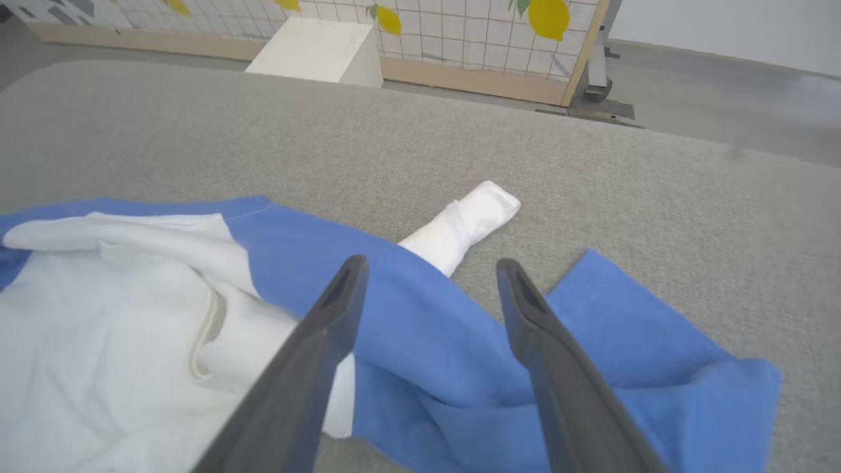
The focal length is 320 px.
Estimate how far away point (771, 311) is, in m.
0.178
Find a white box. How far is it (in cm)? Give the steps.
Location: (315, 52)
Opposite edges: (266, 44), (378, 56)
Size in pixels = sqrt((378 - 266)**2 + (56 - 44)**2) = 113 px
Actual size ~ 24.4 cm
Depth = focal length * actual size / size in pixels = 320 * 24.4 / 113 = 69.1 cm
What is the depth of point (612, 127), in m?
0.267
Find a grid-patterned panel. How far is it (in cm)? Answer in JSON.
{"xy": [460, 26], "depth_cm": 64.8}
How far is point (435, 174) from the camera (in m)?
0.233
